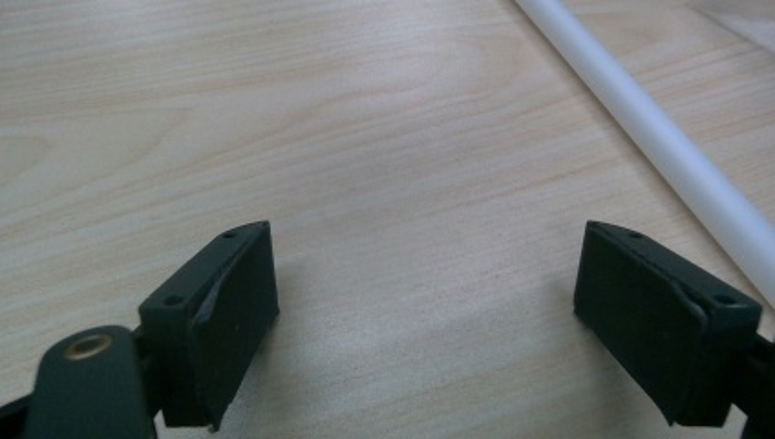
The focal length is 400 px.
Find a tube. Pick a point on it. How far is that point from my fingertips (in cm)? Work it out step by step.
Where the fingertips would meet: pixel (421, 246), depth ≈ 11.4 cm
Tube: pixel (658, 138), depth ≈ 13.1 cm
Ahead = object depth - fingertip depth = 13.1 - 11.4 = 1.7 cm
Right of the fingertips ≈ 8.1 cm
Down from the fingertips ≈ -3.5 cm
Straight-line distance = sqrt(ahead^2 + right^2 + down^2) = sqrt(1.7^2 + 8.1^2 + (-3.5)^2) = 9.0 cm
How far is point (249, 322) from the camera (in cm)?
7.7
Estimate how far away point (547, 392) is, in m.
0.095
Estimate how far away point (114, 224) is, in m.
0.116
